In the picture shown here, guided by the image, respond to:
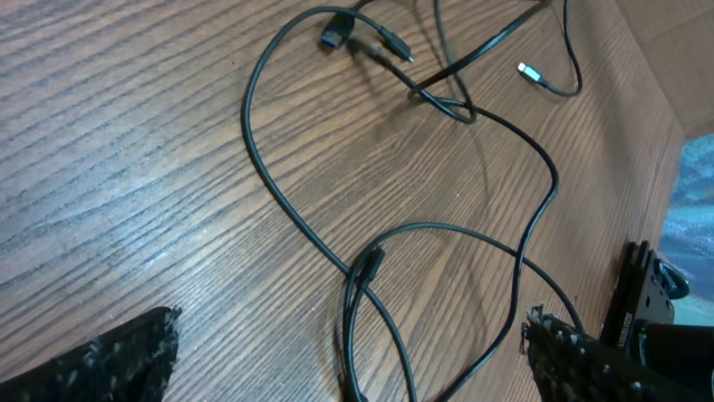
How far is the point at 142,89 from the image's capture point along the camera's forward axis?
0.191 m

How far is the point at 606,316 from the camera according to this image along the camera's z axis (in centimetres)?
38.6

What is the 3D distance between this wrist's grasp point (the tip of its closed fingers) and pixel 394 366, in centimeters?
16.0

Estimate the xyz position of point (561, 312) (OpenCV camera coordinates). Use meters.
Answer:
(0.196, 0.106, 0.346)

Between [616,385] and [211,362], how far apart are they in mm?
173

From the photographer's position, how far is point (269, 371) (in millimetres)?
194

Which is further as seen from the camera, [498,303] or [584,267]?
[584,267]

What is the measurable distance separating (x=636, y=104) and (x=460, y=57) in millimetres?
415

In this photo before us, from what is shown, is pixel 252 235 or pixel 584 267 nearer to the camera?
pixel 252 235

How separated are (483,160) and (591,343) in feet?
0.894

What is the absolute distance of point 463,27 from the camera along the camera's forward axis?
14.19 inches

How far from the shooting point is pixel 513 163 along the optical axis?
1.168 feet

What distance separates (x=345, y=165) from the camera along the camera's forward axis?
249 millimetres

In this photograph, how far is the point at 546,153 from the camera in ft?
1.257

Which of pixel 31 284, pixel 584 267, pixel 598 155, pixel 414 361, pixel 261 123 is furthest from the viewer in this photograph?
pixel 598 155

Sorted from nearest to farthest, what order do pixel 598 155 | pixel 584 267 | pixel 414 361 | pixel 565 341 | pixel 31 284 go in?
1. pixel 565 341
2. pixel 31 284
3. pixel 414 361
4. pixel 584 267
5. pixel 598 155

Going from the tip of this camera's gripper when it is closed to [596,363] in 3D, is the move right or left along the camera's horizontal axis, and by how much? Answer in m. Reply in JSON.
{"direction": "right", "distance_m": 0.048}

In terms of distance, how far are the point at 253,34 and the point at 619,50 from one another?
625 millimetres

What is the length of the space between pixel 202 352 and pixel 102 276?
5.9cm

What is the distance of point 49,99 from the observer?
0.553 feet

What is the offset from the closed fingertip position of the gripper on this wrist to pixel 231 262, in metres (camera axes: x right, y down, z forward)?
(-0.068, -0.001, 0.100)

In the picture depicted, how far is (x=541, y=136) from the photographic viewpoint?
0.395 metres

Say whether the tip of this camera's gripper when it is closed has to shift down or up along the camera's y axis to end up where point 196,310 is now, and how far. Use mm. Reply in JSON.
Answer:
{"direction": "down", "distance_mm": 21}

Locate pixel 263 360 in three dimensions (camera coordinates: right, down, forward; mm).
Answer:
(-51, 85, 194)

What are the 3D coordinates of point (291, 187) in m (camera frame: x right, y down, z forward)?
(-0.041, -0.009, 0.224)

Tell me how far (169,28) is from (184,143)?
0.228ft

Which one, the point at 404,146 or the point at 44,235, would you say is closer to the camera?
the point at 44,235
